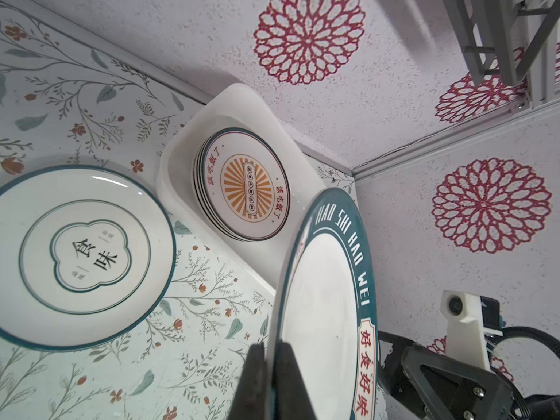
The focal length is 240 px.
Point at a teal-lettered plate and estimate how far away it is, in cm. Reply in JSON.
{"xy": [65, 260], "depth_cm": 25.4}
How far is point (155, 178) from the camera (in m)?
0.34
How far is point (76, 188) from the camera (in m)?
0.27
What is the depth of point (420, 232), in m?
0.67
